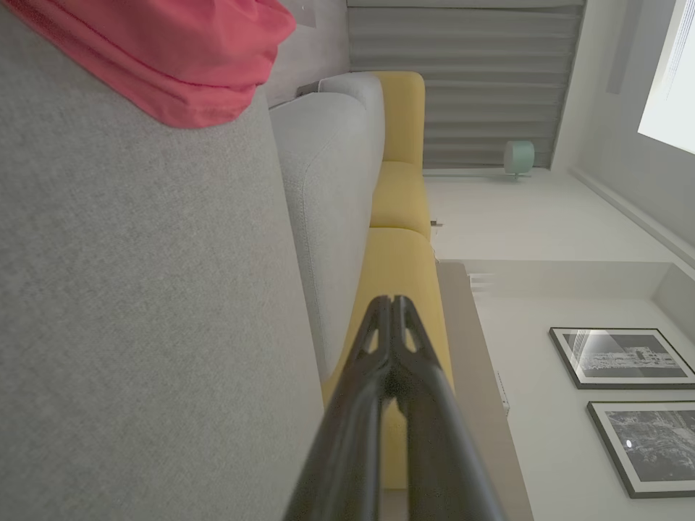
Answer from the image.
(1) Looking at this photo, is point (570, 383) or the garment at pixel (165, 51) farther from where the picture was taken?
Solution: point (570, 383)
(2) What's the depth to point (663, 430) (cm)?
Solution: 133.4 cm
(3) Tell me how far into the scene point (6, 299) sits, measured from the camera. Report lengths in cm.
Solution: 12.5 cm
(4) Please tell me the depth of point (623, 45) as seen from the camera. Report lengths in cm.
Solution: 284.8 cm
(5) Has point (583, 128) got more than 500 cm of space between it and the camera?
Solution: no
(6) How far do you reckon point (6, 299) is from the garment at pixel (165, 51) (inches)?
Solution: 4.4 in
